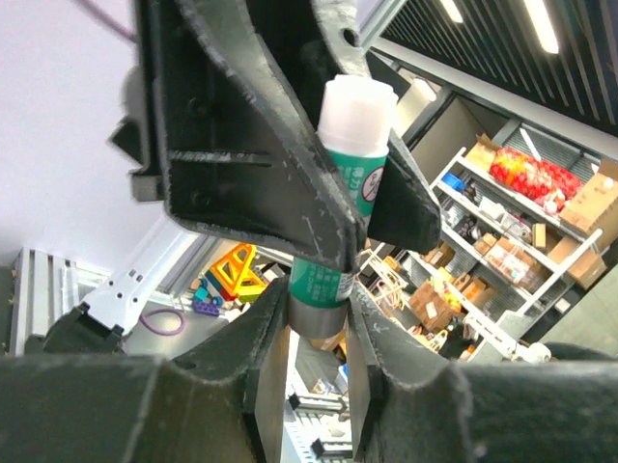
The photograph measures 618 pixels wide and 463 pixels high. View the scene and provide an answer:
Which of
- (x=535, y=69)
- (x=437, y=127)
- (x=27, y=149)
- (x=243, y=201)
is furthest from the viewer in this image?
(x=437, y=127)

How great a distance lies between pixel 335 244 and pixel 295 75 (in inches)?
3.19

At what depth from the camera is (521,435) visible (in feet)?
0.097

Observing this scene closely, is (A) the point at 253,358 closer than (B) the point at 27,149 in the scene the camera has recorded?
Yes

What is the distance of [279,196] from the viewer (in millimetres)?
108

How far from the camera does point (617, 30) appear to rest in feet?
8.468

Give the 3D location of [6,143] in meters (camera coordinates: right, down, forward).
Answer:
(-0.467, -0.136, 0.652)

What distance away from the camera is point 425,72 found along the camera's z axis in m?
4.870

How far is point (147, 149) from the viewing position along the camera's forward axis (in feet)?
0.488

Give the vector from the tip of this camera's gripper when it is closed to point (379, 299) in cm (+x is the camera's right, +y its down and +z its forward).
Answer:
(70.4, 65.6, 394.9)

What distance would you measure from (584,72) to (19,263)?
391.6 centimetres

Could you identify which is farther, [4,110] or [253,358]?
[4,110]

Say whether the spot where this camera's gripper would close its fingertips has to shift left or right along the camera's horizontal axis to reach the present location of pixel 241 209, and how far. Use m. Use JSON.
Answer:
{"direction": "left", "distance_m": 0.023}

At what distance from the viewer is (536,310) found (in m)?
3.528

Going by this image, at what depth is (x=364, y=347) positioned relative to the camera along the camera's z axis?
8.8cm

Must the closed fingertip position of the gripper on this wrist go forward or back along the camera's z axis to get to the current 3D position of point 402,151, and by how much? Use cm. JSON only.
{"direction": "back", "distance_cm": 3.8}

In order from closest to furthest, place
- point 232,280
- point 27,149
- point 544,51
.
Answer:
point 27,149, point 232,280, point 544,51

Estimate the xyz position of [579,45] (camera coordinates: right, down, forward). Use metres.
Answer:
(2.008, -1.378, 2.994)

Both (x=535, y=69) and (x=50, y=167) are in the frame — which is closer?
(x=50, y=167)

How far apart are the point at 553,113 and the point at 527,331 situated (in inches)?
86.45

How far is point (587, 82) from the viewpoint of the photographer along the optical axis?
130.72 inches

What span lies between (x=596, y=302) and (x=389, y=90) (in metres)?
4.320

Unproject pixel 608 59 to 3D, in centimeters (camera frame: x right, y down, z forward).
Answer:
(214.8, -123.5, 288.4)

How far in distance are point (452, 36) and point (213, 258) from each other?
167.35 inches

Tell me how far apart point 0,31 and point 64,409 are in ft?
2.419

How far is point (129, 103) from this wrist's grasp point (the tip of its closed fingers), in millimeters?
149

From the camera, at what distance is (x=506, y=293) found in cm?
363.1
